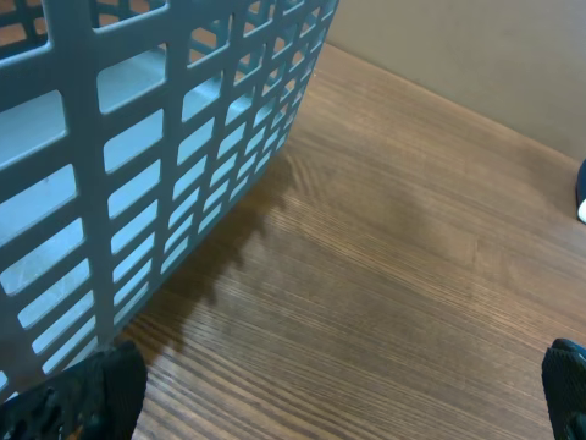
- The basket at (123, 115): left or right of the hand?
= left
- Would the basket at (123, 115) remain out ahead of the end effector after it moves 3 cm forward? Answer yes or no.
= yes
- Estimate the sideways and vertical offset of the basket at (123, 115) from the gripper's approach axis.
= left: 6.4 cm, up: 5.0 cm
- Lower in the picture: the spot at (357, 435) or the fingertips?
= the spot at (357, 435)
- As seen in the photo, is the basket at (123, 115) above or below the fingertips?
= above
